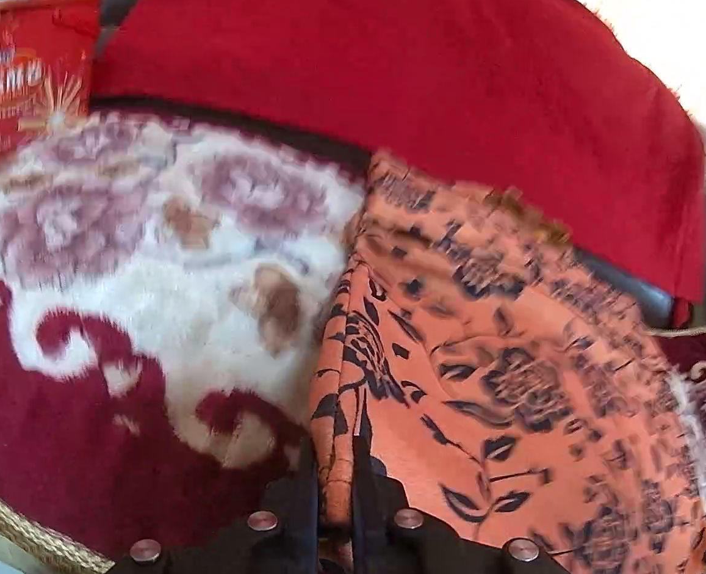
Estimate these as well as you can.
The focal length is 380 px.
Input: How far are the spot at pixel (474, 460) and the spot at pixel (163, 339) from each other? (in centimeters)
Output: 18.9 cm
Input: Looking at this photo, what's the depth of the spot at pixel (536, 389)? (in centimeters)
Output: 24.1 cm
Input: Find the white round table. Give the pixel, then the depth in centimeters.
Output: not visible
